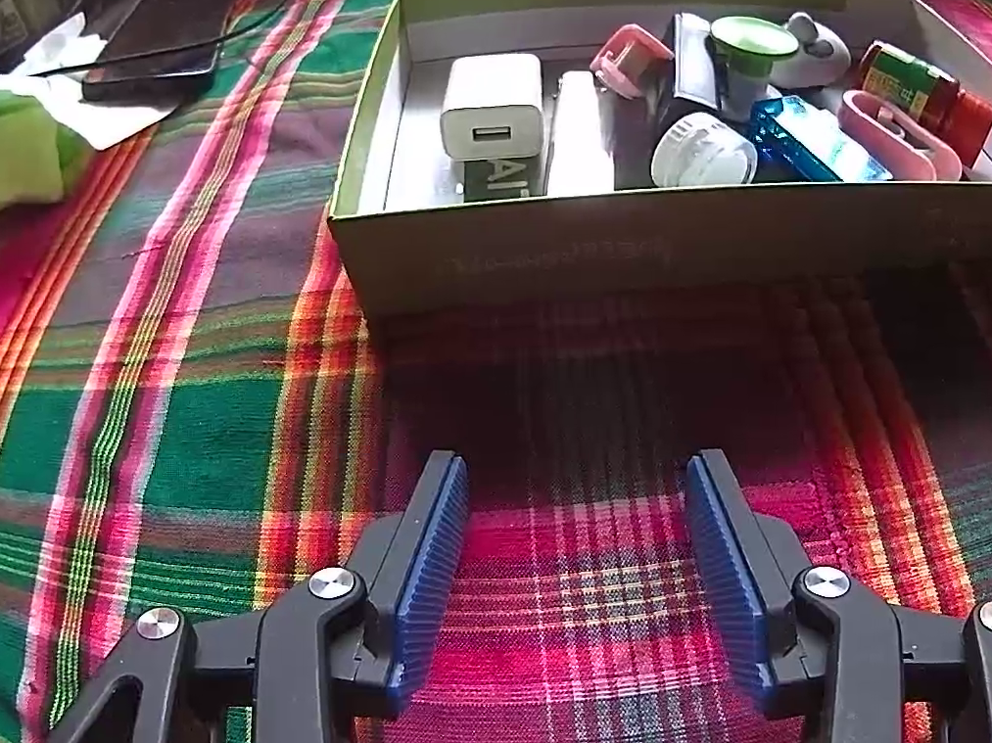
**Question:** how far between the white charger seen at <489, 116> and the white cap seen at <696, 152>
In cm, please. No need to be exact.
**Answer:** 7

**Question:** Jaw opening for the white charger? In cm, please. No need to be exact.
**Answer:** 3

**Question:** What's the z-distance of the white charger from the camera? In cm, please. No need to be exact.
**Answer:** 18

